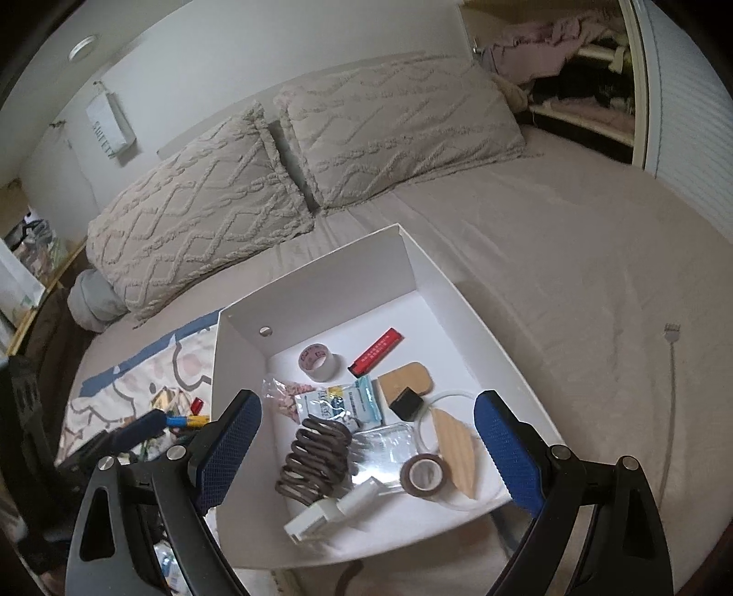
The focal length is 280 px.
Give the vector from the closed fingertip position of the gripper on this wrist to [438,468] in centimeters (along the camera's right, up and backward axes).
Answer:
(6.0, -9.8, -8.8)

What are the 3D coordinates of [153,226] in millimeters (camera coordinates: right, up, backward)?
(-573, 236, -563)

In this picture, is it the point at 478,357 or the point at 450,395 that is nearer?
the point at 478,357

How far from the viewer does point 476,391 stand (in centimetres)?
28.2

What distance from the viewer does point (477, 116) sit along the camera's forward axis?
609mm

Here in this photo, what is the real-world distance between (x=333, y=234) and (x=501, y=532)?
61.6 cm

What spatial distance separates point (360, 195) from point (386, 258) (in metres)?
0.391

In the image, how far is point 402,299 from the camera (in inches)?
15.80

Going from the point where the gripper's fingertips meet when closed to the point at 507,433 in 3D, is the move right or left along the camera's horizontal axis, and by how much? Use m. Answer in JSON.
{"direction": "right", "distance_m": 0.046}

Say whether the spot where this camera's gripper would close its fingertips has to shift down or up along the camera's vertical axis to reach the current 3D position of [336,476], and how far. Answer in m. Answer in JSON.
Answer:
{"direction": "down", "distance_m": 0.115}

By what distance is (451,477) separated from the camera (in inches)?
8.46

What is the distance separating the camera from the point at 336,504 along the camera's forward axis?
0.219 metres

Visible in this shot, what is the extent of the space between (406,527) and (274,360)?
29.4 cm

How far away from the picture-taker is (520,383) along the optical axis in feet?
0.559

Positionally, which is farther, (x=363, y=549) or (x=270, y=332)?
(x=270, y=332)

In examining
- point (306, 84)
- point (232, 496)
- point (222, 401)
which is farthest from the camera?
point (306, 84)

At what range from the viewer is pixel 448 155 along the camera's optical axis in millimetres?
647

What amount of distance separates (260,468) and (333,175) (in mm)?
627

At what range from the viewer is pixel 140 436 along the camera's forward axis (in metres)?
0.153

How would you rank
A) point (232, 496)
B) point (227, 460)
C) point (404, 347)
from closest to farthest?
1. point (227, 460)
2. point (232, 496)
3. point (404, 347)

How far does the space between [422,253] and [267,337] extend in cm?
24.5

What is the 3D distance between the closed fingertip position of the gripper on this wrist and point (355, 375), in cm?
21.4

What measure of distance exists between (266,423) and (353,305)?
0.197m

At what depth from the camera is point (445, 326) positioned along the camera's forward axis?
0.340m

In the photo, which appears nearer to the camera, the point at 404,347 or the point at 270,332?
the point at 404,347

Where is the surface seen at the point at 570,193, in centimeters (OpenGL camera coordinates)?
(45.3, 27.5, -47.5)

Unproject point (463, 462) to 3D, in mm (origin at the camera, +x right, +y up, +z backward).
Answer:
(85, -132, -220)
